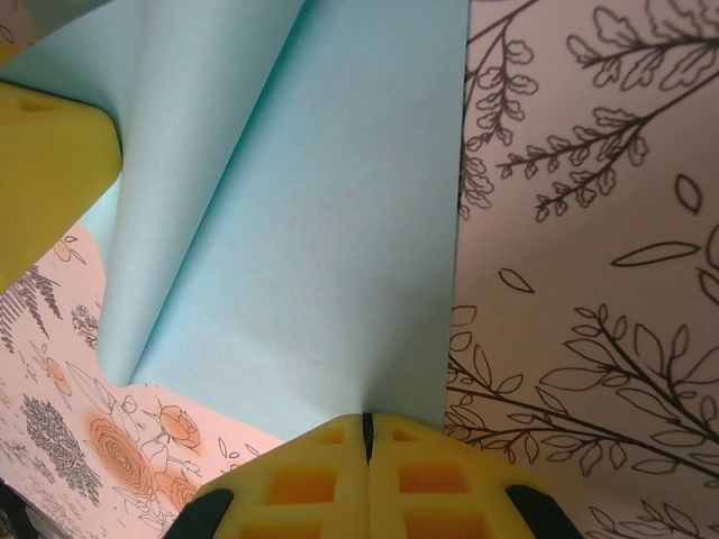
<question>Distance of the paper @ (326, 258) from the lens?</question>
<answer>The camera is 83 millimetres from the paper @ (326, 258).</answer>
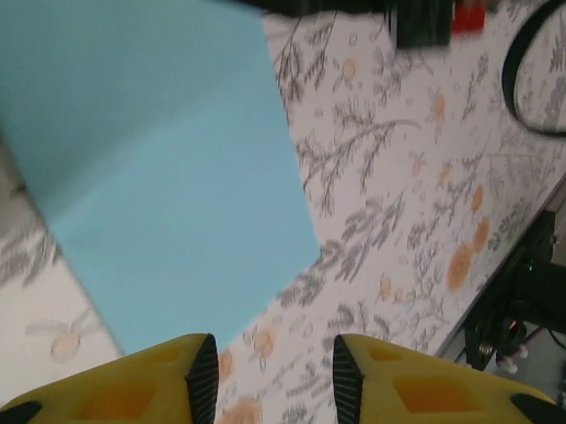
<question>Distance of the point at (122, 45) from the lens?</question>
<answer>The camera is 123 millimetres from the point at (122, 45).</answer>
